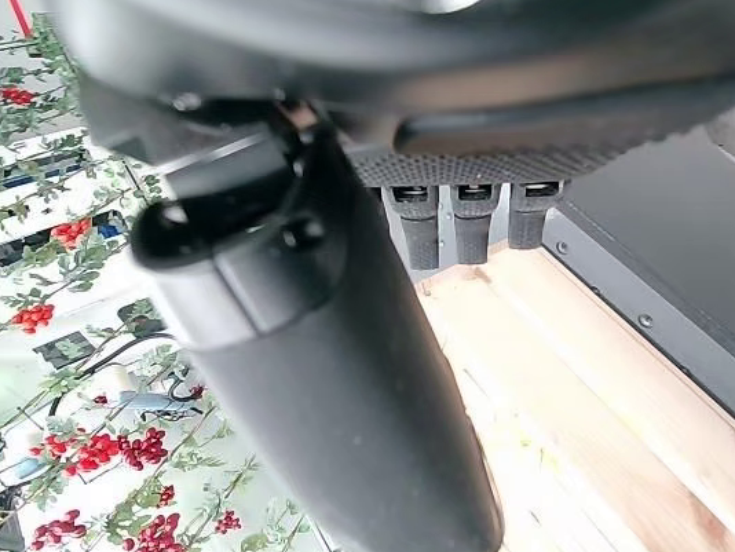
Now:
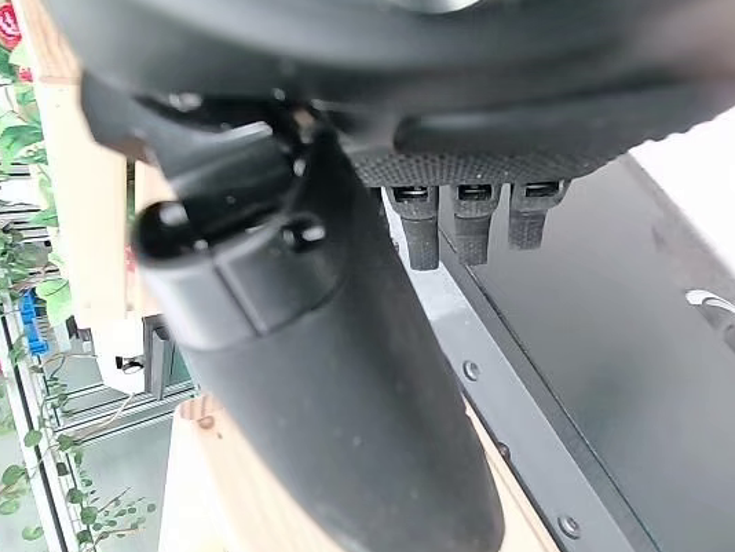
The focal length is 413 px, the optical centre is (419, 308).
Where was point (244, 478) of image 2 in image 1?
[441, 314]
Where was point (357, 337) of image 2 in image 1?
on the gripper
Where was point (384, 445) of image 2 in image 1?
on the gripper
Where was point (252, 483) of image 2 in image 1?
[446, 316]
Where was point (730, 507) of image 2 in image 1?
out of view
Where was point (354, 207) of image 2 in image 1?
on the gripper
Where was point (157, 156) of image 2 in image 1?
on the gripper
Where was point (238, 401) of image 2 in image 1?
on the gripper
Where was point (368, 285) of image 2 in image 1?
on the gripper
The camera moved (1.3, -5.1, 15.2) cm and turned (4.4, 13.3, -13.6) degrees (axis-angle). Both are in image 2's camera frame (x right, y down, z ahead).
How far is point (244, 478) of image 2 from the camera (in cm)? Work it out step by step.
Match in image 1: (441, 314)
Lens distortion: small
Without the rotation = (441, 314) rotated by (-4.4, -13.3, 13.6) degrees = (339, 340)
Parallax in y = 340 - 478 = -138 px
Pixels from centre = 340 - 308 = 32 px
Depth = (focal length * move down - pixels from centre * move ahead) / parallax = (413 * (-5.1) - 32 * 15.2) / (-138) = (-2106.3 - 486.4) / (-138) = -2592.7 / (-138) = 18.8 cm
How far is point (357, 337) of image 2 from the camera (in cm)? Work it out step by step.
Match in image 1: it moves with the camera, so can't triangulate
Depth by eye ~ 6.3 cm
